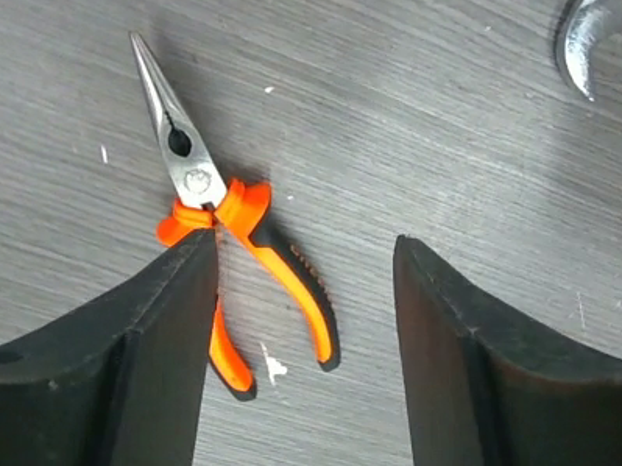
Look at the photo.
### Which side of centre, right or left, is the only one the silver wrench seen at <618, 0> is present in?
right

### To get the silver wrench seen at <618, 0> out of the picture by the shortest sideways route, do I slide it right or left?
right

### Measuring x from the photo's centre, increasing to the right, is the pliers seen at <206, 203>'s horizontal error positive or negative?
negative

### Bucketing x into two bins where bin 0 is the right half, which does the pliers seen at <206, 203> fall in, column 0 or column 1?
column 1

